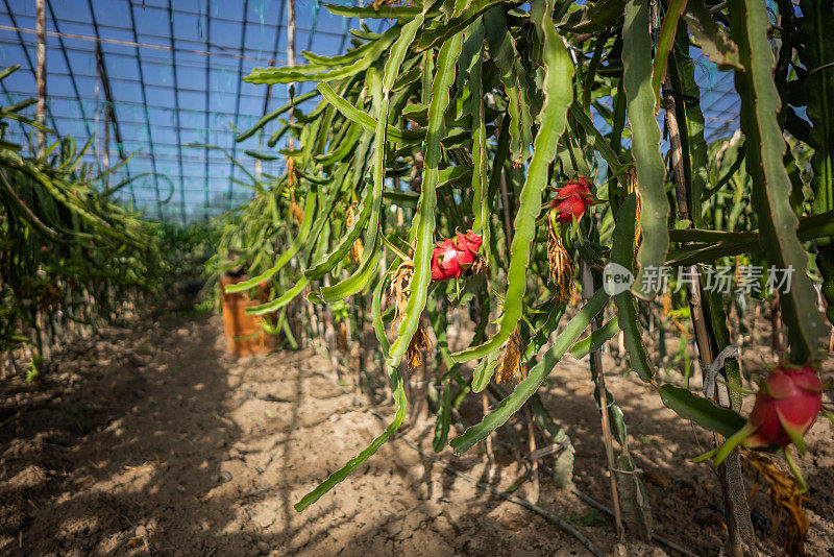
Which is nearer to us in this shot, the surface at (634, 47) or the surface at (777, 222)?
the surface at (777, 222)
Quick one: the dried flower remnant on fruit at pixel (400, 312) or the ripe red fruit at pixel (785, 406), which is farther out from the camera?
the dried flower remnant on fruit
Give an estimate of the distance between the dried flower remnant on fruit at pixel (400, 312) and the ripe red fruit at pixel (785, 406). No need to be exact.
approximately 19 inches
What is the depth value of the surface at (707, 284)? No need to be exact.
approximately 33 inches
How far away from the viewer does the surface at (711, 293) sit? No need to be exact.
approximately 34 inches
Now find how far the surface at (711, 293) is from the surface at (634, 47). No need to be exact.
approximately 17 inches
The surface at (777, 222) from the surface at (707, 284), distance? No need to be exact.
approximately 13 inches
